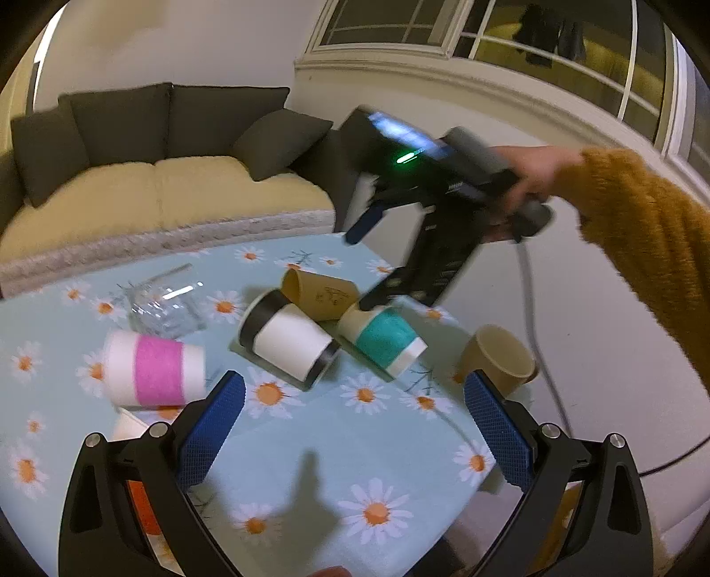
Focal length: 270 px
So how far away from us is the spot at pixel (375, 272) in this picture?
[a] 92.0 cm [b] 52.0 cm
b
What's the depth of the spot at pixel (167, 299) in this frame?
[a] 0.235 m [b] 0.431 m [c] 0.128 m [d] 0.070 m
a
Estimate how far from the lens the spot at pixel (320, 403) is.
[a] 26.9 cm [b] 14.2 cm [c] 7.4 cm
a
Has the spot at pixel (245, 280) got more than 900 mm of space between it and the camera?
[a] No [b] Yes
a
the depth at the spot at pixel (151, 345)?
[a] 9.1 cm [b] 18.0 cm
b
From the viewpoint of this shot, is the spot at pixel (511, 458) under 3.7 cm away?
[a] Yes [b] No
b
